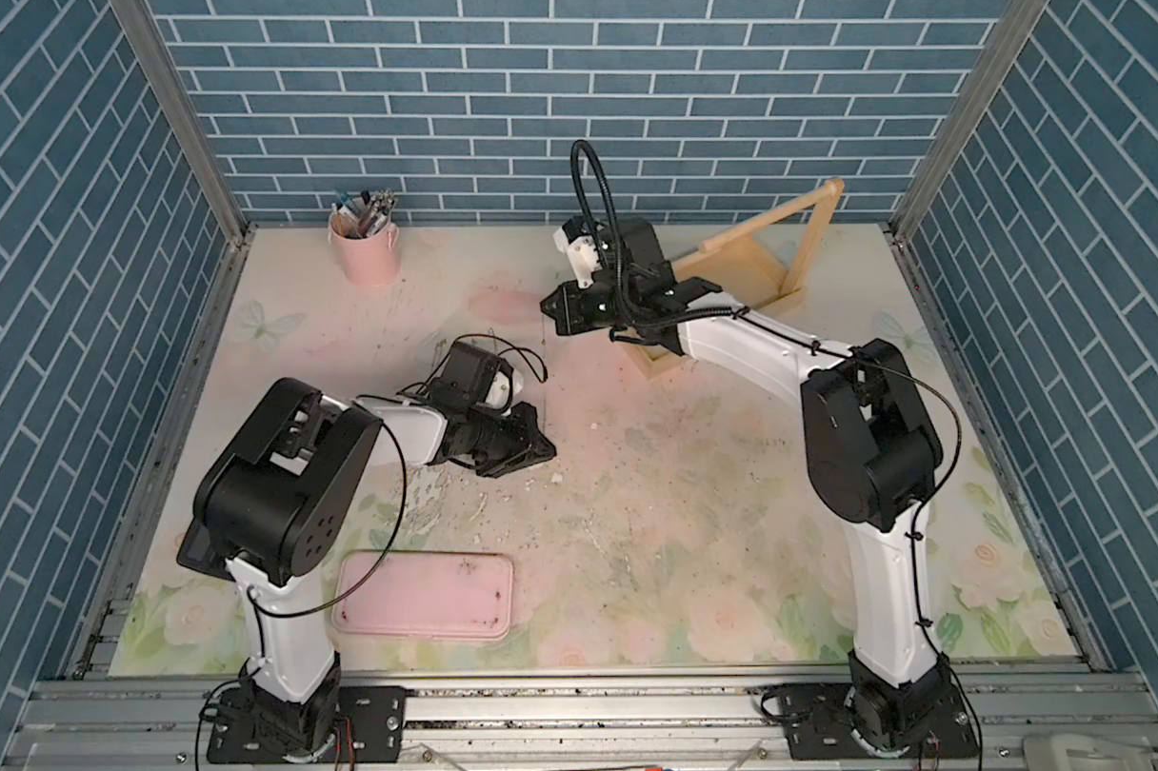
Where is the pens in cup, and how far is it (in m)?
(369, 212), 1.023 m
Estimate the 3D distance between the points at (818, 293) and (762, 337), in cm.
53.8
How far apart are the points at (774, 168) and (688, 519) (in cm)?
60.3
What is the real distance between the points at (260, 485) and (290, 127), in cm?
74.9
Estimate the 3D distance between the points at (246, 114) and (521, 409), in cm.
64.3
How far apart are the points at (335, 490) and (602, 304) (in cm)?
42.2
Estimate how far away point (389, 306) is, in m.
1.121
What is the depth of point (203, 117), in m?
1.099
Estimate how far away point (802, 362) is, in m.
0.593
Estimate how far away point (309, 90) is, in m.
1.060
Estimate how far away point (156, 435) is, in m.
1.028
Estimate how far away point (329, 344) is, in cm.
107.7
